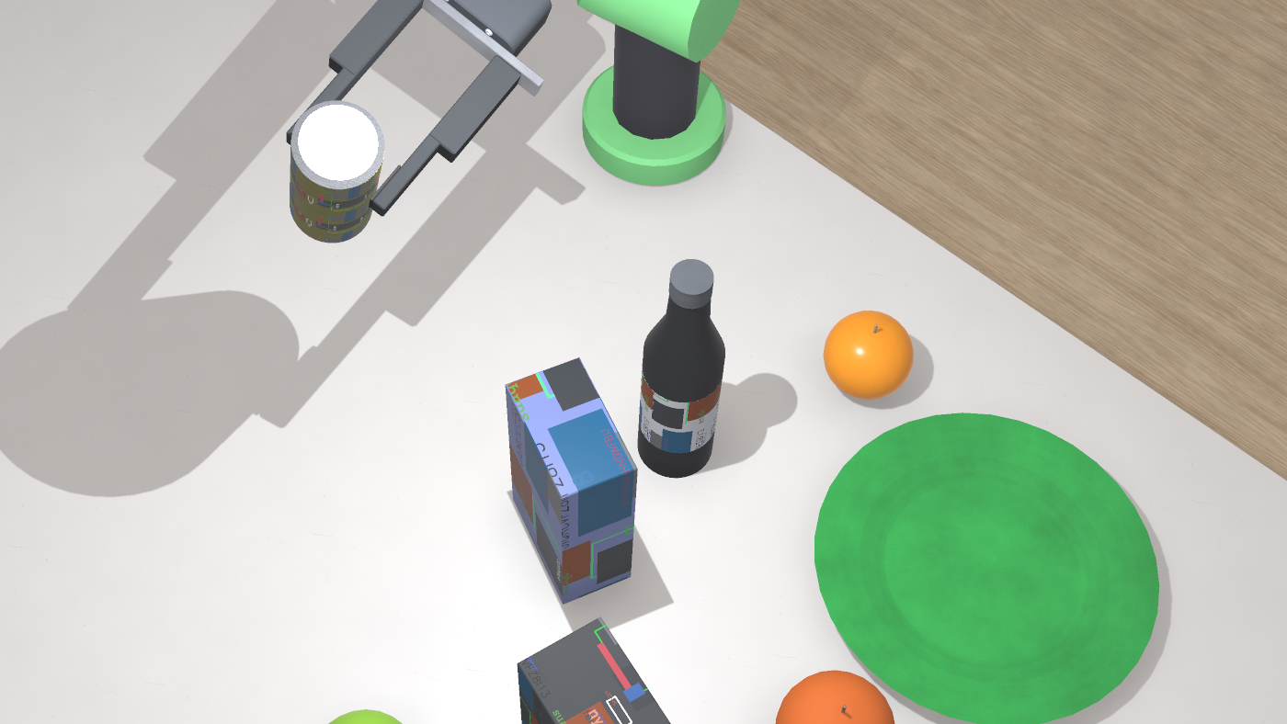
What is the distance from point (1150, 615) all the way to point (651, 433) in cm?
39.7

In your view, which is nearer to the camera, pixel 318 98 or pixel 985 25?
pixel 318 98

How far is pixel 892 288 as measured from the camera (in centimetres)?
140.8

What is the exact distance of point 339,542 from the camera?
1.261 meters

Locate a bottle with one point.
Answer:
(681, 377)

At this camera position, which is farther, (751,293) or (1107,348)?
(1107,348)

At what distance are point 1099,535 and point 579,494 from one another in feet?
1.421

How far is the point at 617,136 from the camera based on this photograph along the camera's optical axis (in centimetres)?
144.3

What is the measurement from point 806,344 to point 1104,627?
0.330 meters

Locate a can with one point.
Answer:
[335,170]

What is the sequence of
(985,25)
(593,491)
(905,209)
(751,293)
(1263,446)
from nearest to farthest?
(593,491), (751,293), (1263,446), (905,209), (985,25)

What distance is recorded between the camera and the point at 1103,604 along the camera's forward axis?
1.245 m

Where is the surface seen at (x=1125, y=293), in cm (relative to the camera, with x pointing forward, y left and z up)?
(231.8, -67.7, 9.6)

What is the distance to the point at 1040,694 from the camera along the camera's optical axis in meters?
1.201

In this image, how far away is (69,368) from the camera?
1336 millimetres

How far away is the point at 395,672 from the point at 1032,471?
0.518 meters

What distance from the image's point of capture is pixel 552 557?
1210 millimetres

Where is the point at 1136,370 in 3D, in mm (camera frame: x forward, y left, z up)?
(2248, -672, -12)

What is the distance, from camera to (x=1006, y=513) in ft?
4.233
